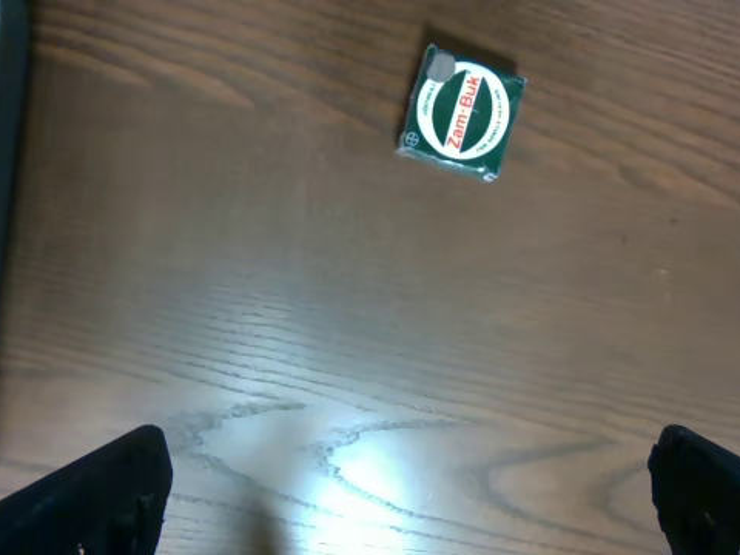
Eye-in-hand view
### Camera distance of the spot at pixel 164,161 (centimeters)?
31.3

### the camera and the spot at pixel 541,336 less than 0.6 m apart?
yes

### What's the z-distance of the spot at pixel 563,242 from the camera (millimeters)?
332

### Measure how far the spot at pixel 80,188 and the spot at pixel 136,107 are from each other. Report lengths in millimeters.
60

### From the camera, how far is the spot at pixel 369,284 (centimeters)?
32.9

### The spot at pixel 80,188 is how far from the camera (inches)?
12.3

